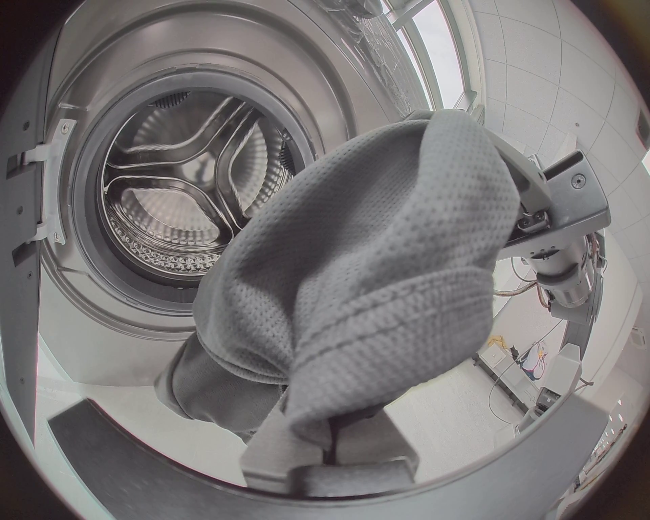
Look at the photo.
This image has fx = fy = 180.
What's the depth of the point at 242,202 in this frame?
a. 32.1 centimetres
b. 21.2 centimetres
c. 48.6 centimetres
c.
Compute the depth of the point at 199,200 in camera coordinates.
a. 174.7 centimetres
b. 82.8 centimetres
c. 18.6 centimetres
d. 39.3 centimetres
d.
Straight-line distance, the point at 296,118 to the point at 199,200?
a. 37.3 centimetres
b. 19.7 centimetres
c. 70.6 centimetres
d. 133.5 centimetres
a.
How far does the point at 249,155 lie from the point of view of this shot?
a. 41.6 centimetres
b. 74.6 centimetres
a.
In the actual world, the point at 249,155 is how far from the point at 200,135?
a. 14.1 centimetres
b. 21.0 centimetres
a.
